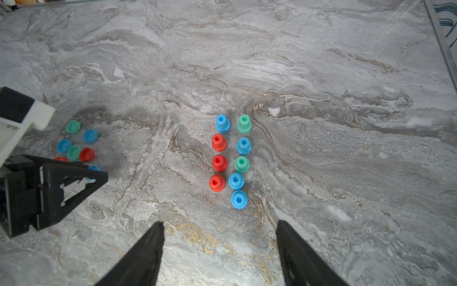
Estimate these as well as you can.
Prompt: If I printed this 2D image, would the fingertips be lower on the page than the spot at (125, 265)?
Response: No.

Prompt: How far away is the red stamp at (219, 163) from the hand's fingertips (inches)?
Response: Approximately 6.1 inches.

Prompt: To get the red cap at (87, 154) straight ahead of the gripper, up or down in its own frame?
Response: Go down.

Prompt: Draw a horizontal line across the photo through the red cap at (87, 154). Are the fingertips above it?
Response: No.

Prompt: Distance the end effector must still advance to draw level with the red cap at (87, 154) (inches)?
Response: 8.0 inches ahead.

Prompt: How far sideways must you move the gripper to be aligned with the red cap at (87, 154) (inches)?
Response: 10.4 inches left.

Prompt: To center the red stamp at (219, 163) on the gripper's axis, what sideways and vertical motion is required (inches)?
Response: Move 0.2 inches left and 2.1 inches down.

